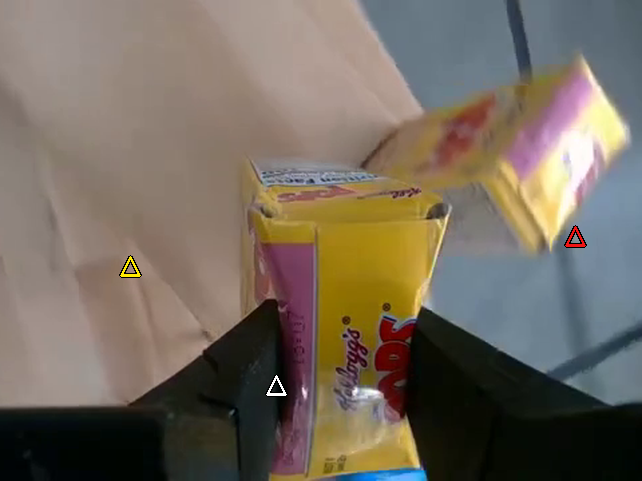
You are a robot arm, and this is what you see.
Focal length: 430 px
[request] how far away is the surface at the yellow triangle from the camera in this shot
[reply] About 0.353 meters
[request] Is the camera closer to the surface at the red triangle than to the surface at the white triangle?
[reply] No
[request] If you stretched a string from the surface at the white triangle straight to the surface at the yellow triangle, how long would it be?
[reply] About 0.306 meters
